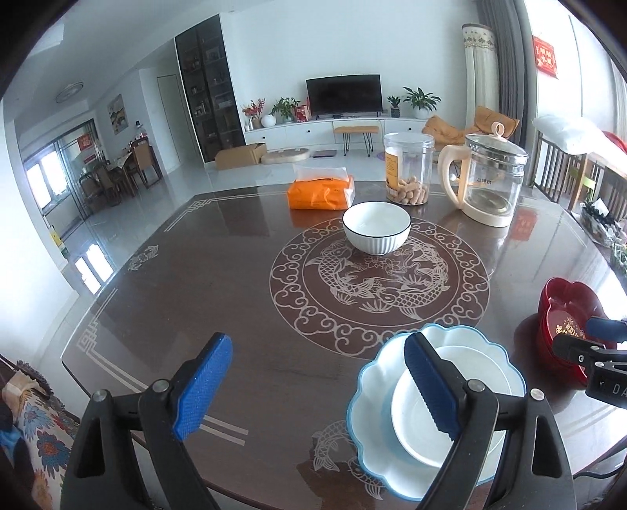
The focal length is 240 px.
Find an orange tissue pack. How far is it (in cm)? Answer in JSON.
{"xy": [316, 188], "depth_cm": 51.0}
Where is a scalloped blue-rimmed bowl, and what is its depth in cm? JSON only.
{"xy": [382, 456], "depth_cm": 15.0}
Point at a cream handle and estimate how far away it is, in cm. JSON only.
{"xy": [451, 153], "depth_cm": 38.8}
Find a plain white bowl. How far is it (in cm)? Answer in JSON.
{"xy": [375, 227], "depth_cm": 40.5}
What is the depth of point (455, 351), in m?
0.183
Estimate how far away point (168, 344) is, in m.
0.306
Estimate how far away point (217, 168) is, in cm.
272.5
